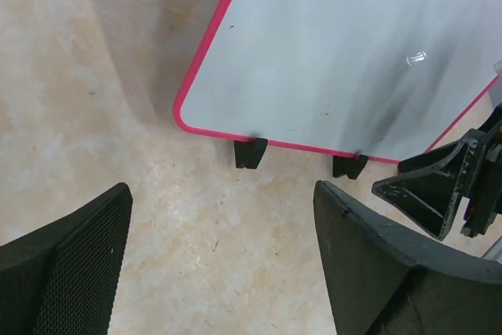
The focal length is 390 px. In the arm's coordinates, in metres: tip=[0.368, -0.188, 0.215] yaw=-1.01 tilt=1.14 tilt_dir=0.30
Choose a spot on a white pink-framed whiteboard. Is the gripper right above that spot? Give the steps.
White pink-framed whiteboard: at (369, 20)
Where the gripper would land: (104, 204)
Gap right in the image ~ 0.173 m
Gap up in the image ~ 0.150 m
Image right, in the arm's axes = (cos(yaw), sin(yaw)) = (cos(-1.01), sin(-1.01)) = (0.532, -0.847)
Image up, in the arm's axes = (-sin(yaw), cos(yaw)) = (0.847, 0.532)
Move = gap right * image right + gap up * image up = 0.173 * (0.532, -0.847) + 0.150 * (0.847, 0.532) = (0.219, -0.067) m
Target = tip + move = (0.368, -0.188) + (0.219, -0.067) = (0.587, -0.255) m
Length of the move = sqrt(0.219**2 + (-0.067)**2) = 0.229 m
Lined up (within 0.02 m)? 0.229 >= 0.02, so no
